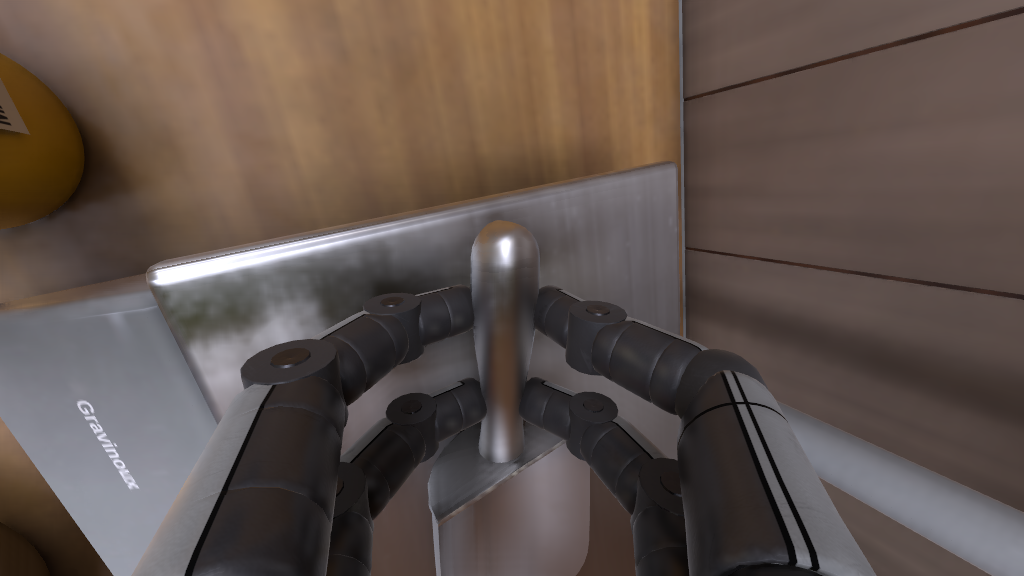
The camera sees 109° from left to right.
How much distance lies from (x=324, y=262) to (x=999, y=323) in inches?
13.20

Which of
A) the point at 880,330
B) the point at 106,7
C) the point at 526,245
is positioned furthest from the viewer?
the point at 880,330

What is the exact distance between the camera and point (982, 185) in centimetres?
19.0

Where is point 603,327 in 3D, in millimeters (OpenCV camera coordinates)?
(24, 10, 97)

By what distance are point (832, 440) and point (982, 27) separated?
0.212m

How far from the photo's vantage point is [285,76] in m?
0.199

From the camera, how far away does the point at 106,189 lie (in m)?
0.178

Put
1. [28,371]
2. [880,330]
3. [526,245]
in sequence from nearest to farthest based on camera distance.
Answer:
[526,245] < [28,371] < [880,330]

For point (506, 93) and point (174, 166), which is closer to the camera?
point (174, 166)

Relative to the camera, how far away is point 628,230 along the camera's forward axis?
192 millimetres

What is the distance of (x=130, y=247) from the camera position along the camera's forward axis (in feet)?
0.612

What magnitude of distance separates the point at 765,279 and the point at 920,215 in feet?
0.329

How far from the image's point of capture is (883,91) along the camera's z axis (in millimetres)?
212

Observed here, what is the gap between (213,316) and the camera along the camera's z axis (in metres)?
0.121

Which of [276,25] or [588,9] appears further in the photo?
[588,9]

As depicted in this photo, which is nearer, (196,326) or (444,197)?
(196,326)

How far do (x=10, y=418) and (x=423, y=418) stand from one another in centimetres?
18.0

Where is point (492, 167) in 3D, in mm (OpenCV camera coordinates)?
(-14, -85, 261)

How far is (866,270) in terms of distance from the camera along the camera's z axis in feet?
0.795

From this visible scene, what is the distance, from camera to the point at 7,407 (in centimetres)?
14.9

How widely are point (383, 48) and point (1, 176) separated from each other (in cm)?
16.9

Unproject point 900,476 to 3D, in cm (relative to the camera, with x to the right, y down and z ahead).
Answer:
(17.5, 8.5, 16.7)

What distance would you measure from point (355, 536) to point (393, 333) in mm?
45
